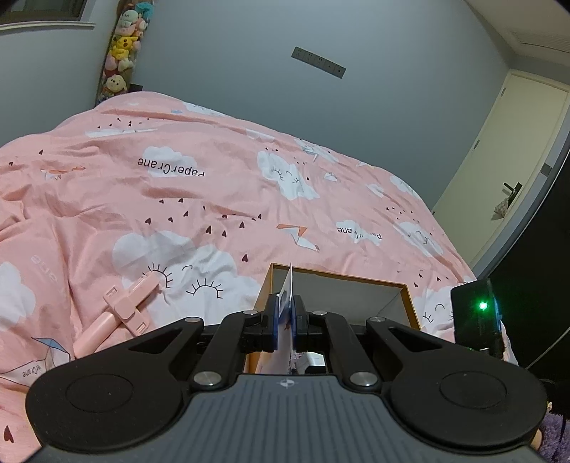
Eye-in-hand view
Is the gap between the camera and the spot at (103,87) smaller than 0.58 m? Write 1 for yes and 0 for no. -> 0
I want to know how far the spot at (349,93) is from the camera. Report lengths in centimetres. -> Around 183.3 cm.
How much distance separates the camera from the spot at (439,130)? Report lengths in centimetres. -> About 199.1 cm.
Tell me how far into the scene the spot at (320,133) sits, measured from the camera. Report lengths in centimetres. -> 200.2 cm, roughly.
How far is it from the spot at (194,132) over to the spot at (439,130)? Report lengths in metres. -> Estimated: 2.225 m.
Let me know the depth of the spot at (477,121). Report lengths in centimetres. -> That's 192.2 cm.
